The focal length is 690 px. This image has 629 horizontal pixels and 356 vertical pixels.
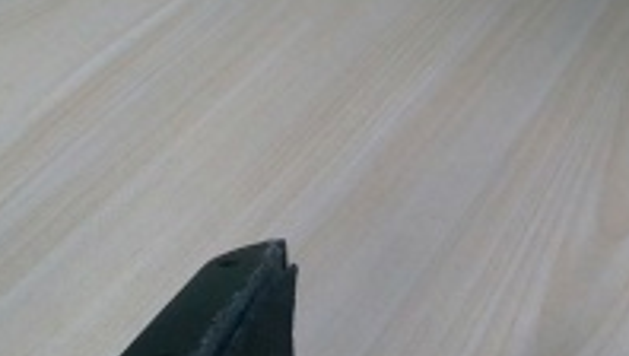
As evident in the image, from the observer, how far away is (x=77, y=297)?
0.176m

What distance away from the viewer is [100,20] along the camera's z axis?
0.241 meters

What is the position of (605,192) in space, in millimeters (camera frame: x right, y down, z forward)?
(81, 3, 183)

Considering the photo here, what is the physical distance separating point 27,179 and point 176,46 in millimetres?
61

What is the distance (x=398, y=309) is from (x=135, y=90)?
4.19 inches

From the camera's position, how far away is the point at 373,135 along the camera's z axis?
20.2 cm

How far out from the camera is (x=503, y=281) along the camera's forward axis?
168 millimetres

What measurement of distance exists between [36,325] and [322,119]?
0.300 ft

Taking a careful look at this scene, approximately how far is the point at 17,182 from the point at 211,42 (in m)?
0.070

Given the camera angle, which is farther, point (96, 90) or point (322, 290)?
point (96, 90)

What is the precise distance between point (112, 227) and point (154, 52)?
66 mm

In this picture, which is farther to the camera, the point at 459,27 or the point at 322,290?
the point at 459,27

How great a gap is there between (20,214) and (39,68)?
0.055m

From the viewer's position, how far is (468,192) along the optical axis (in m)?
0.187

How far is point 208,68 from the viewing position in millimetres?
224

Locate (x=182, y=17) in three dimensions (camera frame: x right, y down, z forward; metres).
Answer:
(-0.041, -0.051, 0.240)

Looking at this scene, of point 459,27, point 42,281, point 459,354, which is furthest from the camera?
point 459,27

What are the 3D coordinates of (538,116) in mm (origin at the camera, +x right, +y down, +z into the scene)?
(68, -19, 203)

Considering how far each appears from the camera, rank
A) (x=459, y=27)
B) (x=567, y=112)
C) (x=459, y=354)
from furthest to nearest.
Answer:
(x=459, y=27)
(x=567, y=112)
(x=459, y=354)

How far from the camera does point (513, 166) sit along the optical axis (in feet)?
0.628

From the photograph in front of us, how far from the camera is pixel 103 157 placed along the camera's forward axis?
0.204 meters

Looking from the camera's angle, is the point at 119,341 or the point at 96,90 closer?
the point at 119,341

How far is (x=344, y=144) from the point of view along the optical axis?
201 mm
